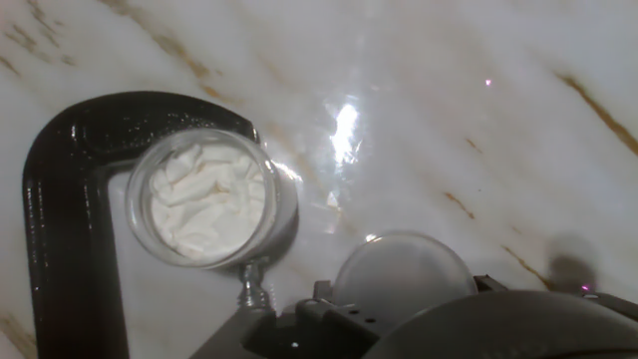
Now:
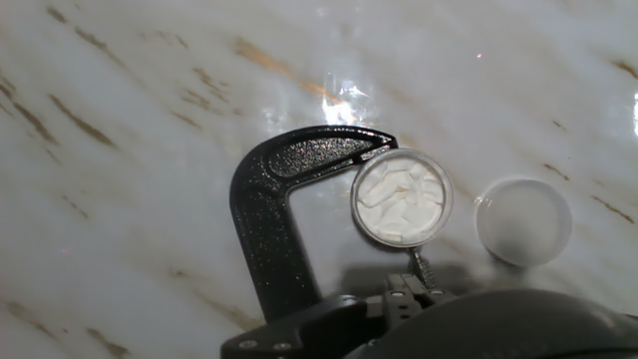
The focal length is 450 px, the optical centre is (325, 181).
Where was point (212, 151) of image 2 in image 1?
[25, 104]
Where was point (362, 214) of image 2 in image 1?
[156, 215]
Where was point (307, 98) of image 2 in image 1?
[157, 55]
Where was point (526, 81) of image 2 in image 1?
[441, 81]
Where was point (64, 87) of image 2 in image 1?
out of view
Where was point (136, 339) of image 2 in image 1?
out of view
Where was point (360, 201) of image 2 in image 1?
[155, 196]
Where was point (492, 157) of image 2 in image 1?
[380, 172]
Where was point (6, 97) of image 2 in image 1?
out of view
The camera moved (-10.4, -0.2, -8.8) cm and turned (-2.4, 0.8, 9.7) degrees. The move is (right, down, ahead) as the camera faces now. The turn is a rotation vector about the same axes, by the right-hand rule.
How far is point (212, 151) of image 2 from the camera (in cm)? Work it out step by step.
In image 1: (25, 104)
Lens distortion: small
With the camera's turn undone = (25, 104) rotated by (2.4, -0.8, -9.7) degrees = (4, 137)
Parallax in x = 4 - 212 = -208 px
Pixels from centre = 4 - 325 = -321 px
Depth = (focal length × move right - pixels from centre × move ahead) / parallax = (450 × (-10.4) - (-321) × (-8.8)) / (-208) = (-4680 - 2824.8) / (-208) = -7504.8 / (-208) = 36.1 cm
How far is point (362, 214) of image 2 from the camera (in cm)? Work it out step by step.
In image 1: (156, 215)
Lens distortion: small
With the camera's turn undone = (156, 215) rotated by (2.4, -0.8, -9.7) degrees = (156, 225)
Parallax in x = 156 - 362 = -206 px
Pixels from centre = 156 - 325 = -169 px
Depth = (focal length × move right - pixels from centre × move ahead) / parallax = (450 × (-10.4) - (-169) × (-8.8)) / (-206) = (-4680 - 1487.2) / (-206) = -6167.2 / (-206) = 29.9 cm
